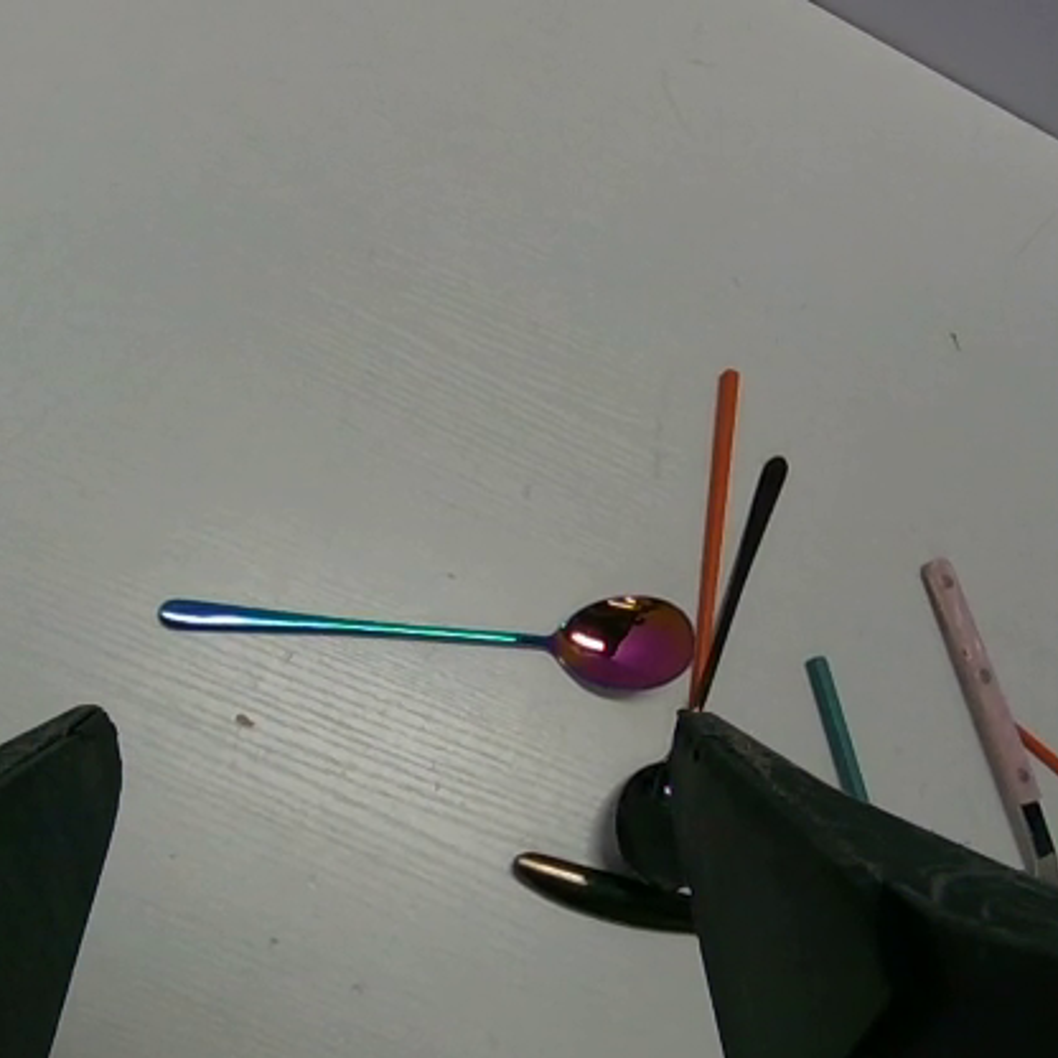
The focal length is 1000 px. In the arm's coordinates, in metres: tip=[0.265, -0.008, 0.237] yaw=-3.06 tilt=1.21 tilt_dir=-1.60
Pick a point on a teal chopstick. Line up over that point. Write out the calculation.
Teal chopstick: at (827, 698)
Going straight down, the gripper lands at: (236, 854)
Offset right in the picture ~ 0.248 m
Offset up in the picture ~ 0.072 m
Picture right, in the arm's axes = (cos(yaw), sin(yaw)) = (cos(-3.06), sin(-3.06)) = (-0.997, -0.082)
Picture up, in the arm's axes = (-sin(yaw), cos(yaw)) = (0.082, -0.997)
Move = offset right * picture right + offset up * picture up = 0.248 * (-0.997, -0.082) + 0.072 * (0.082, -0.997) = (-0.241, -0.092) m
Target = tip + move = (0.265, -0.008) + (-0.241, -0.092) = (0.024, -0.100) m
Length of the move = sqrt((-0.241)**2 + (-0.092)**2) = 0.258 m
Lined up to begin with (within 0.02 m)? 0.258 >= 0.02, so no
